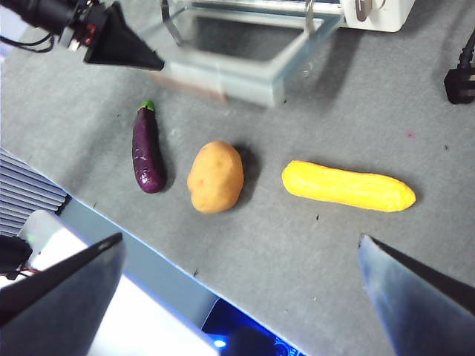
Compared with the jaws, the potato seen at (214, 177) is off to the left.
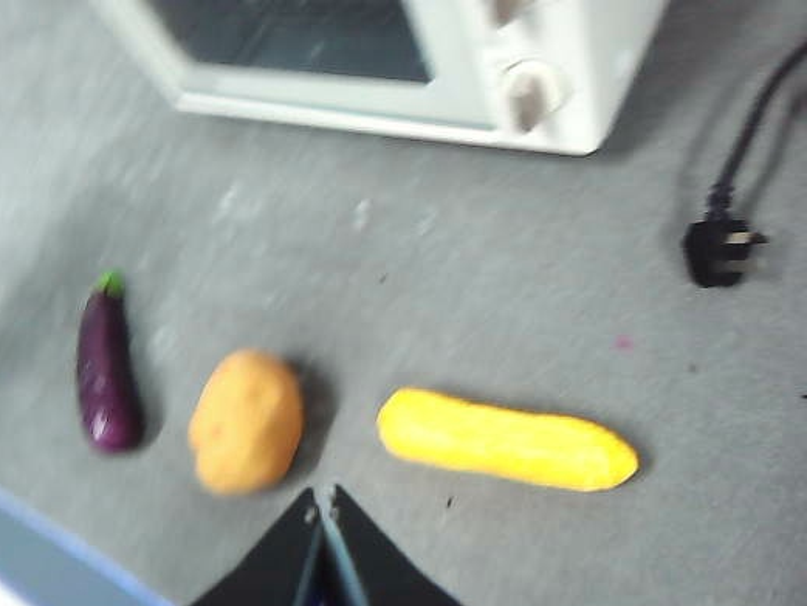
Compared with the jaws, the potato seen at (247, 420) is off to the left.
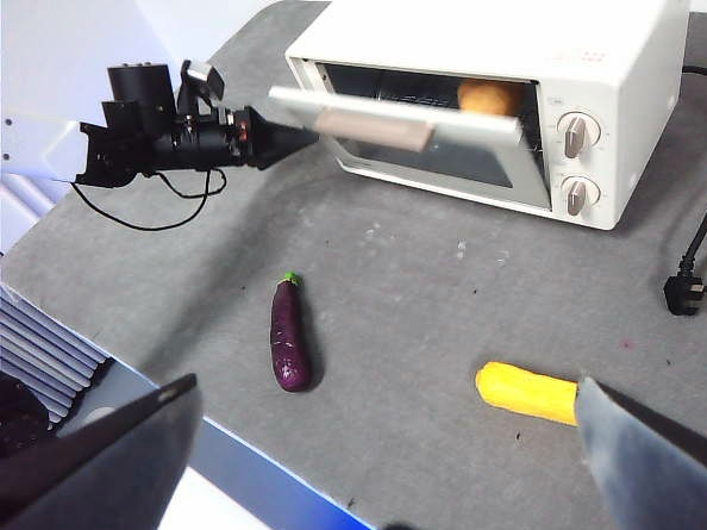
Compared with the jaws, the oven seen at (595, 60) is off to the right.
